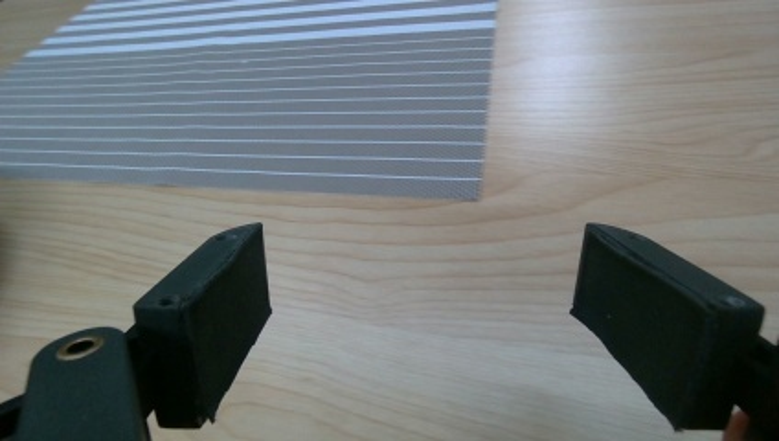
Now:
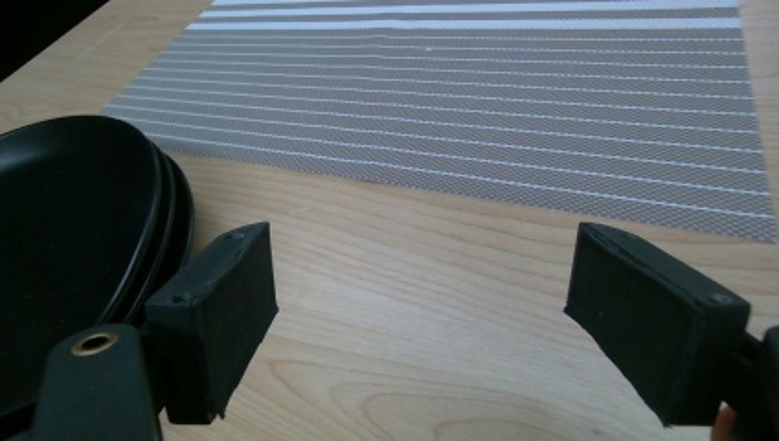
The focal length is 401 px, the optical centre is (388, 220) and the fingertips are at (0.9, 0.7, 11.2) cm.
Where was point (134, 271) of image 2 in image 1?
out of view
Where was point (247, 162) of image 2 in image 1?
[54, 179]
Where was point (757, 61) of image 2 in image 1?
[501, 54]
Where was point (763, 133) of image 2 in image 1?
[491, 111]
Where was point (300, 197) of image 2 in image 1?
[100, 207]
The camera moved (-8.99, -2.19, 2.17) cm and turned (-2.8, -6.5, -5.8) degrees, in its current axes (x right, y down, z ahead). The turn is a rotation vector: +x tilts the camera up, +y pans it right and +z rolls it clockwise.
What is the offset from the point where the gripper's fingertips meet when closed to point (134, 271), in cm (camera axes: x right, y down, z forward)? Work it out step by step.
Match in image 1: out of view, so can't triangulate
Depth by eye ≈ 16.1 cm
Right of the camera = (x - centre x) × depth / focal length = (134 - 388) × 16.1 / 401 = -10.2 cm
Down from the camera = (y - centre y) × depth / focal length = (271 - 220) × 16.1 / 401 = 2.0 cm
From the fingertips = (right, down, depth) - fingertips = (-10.2, 2.0, 16.1) - (0.9, 0.7, 11.2) = (-11.1, 1.3, 4.9) cm
Is that point where the fingertips would close? no
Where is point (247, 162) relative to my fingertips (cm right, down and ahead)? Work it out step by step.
Match in image 1: (54, 179)
Lens distortion: small
With the camera's turn undone = (54, 179) rotated by (2.8, 6.5, 5.8) degrees = (129, 134)
Shift in x = 129 - 247 = -118 px
Pixels from centre = 129 - 388 = -259 px
Depth = (focal length × move right - pixels from centre × move ahead) / shift = (401 × (-8.99) - (-259) × 2.17) / (-118) = (-3604.99 - (-562.03)) / (-118) = -3042.96 / (-118) = 25.8 cm
Right of the camera = (x - centre x) × depth / focal length = (247 - 388) × 25.8 / 401 = -9.1 cm
Down from the camera = (y - centre y) × depth / focal length = (162 - 220) × 25.8 / 401 = -3.7 cm
From the fingertips = (right, down, depth) - fingertips = (-9.1, -3.7, 25.8) - (0.9, 0.7, 11.2) = (-10.0, -4.4, 14.6) cm
Is that point where the fingertips would close? no
